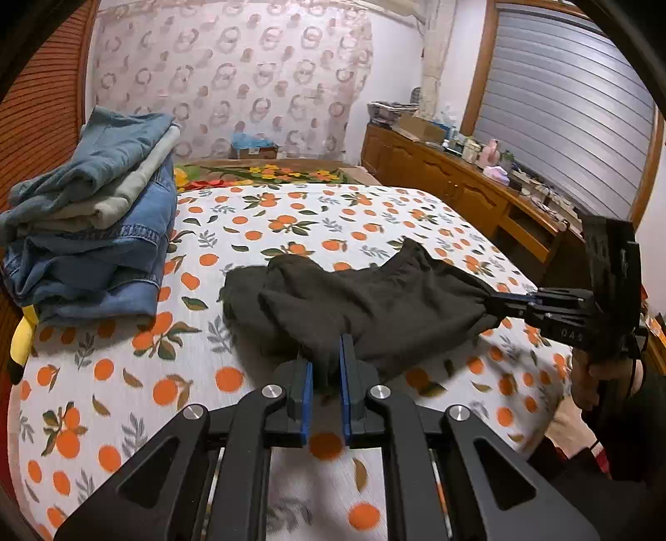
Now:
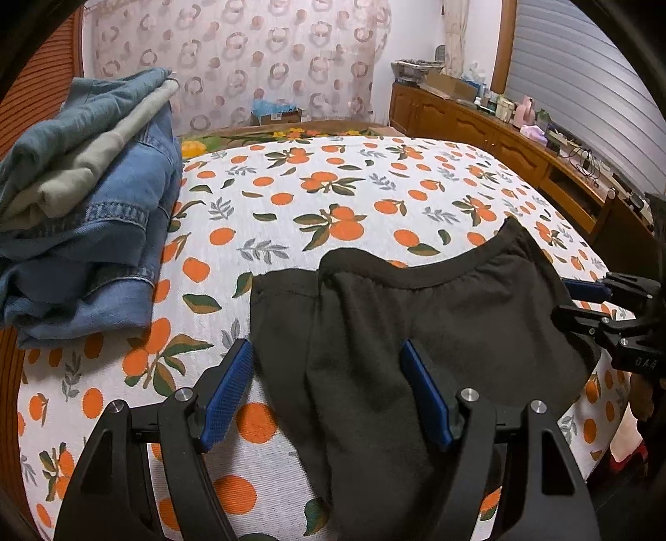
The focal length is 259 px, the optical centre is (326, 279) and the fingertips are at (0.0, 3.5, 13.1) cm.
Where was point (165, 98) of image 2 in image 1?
[171, 145]
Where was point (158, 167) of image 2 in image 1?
[167, 202]
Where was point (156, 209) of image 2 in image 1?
[164, 234]
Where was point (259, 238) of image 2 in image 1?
[236, 263]
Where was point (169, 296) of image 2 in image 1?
[170, 297]
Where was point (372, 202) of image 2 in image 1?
[321, 241]
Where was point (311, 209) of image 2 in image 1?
[274, 245]
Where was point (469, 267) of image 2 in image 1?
[378, 277]
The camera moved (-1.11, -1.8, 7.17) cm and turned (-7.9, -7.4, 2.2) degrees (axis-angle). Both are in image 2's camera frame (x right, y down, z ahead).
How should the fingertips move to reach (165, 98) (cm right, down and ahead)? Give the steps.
Match in image 1: (171, 145)
Lens distortion: too large to triangulate
Estimated depth ~ 14.9 cm
Right of the camera ~ -14.0 cm
Down from the camera ~ -15.7 cm
From the fingertips = (right, down, depth) - fingertips = (-14.0, -15.7, 14.9) - (0.0, 3.5, 13.1) = (-14.0, -19.2, 1.8) cm
If I closed now, would that point be between the fingertips? no
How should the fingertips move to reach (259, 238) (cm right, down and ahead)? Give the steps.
Match in image 1: (236, 263)
Lens distortion: too large to triangulate
Estimated depth ~ 17.9 cm
Right of the camera ~ -4.7 cm
Down from the camera ~ -3.0 cm
From the fingertips = (right, down, depth) - fingertips = (-4.7, -3.0, 17.9) - (0.0, 3.5, 13.1) = (-4.7, -6.5, 4.8) cm
If I closed now, would that point be between the fingertips? no
